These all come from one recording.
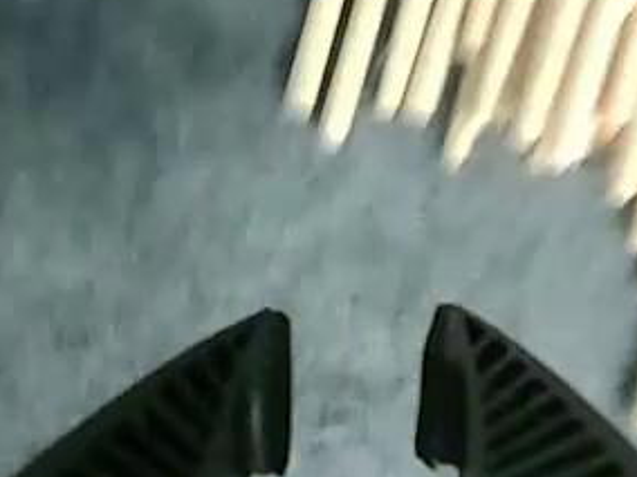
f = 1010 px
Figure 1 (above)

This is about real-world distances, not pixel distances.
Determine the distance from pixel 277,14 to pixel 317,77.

1.4 centimetres

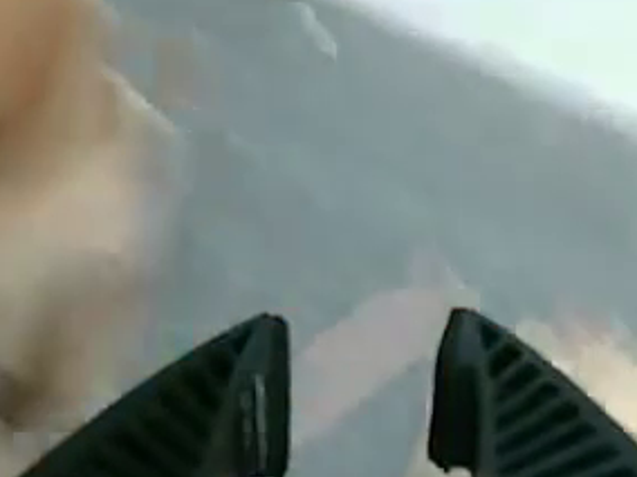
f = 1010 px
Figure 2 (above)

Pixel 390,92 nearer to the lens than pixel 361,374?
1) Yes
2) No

2

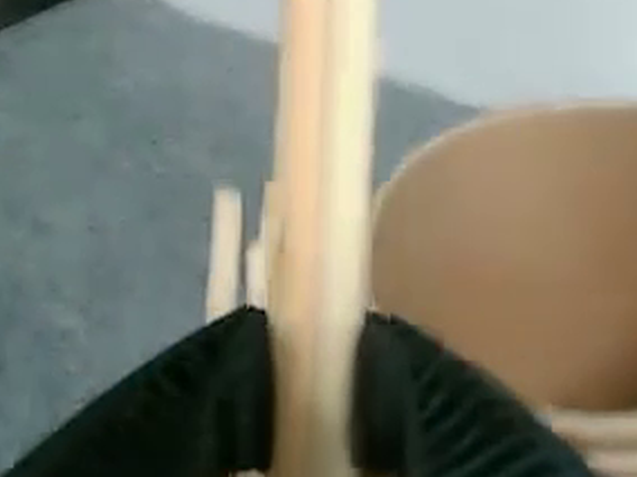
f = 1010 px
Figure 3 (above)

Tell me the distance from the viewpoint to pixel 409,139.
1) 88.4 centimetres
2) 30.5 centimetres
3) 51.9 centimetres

3

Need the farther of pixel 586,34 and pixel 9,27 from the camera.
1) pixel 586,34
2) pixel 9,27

2

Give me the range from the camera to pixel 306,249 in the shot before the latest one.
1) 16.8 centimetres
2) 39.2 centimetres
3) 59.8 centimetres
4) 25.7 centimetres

2

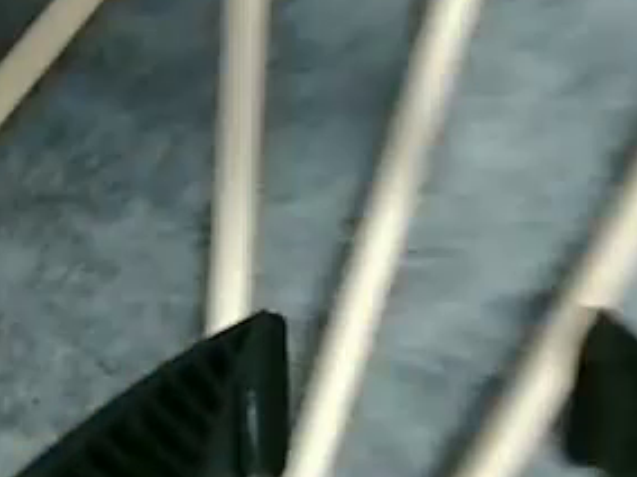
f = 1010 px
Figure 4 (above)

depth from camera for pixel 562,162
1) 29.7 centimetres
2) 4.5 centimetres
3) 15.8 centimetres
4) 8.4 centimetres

3

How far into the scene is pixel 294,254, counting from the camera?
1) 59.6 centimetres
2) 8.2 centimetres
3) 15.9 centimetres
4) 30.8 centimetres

3

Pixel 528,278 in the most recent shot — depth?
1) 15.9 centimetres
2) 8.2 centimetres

1

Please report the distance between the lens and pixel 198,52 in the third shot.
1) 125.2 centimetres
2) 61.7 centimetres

2

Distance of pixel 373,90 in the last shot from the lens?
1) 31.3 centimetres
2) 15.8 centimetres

2

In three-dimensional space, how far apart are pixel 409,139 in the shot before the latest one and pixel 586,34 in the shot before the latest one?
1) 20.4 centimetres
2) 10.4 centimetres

2

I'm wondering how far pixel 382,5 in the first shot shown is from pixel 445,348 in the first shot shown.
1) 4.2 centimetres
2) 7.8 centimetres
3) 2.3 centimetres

2

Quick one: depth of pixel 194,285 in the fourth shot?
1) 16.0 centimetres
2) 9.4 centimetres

1

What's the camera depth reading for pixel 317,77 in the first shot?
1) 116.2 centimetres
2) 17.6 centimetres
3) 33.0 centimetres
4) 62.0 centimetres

2

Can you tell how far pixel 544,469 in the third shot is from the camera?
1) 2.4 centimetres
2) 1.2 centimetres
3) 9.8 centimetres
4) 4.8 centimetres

3

